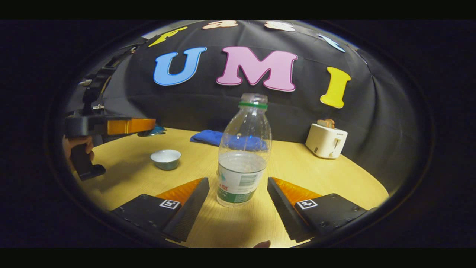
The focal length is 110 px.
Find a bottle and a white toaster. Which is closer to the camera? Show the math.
Bottle: at (245, 142), depth ≈ 12.7 cm
White toaster: at (326, 138), depth ≈ 41.6 cm
Compare the depths: 12.7 < 41.6
Answer: bottle
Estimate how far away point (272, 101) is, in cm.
52.7
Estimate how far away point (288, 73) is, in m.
0.414
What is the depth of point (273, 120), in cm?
58.3
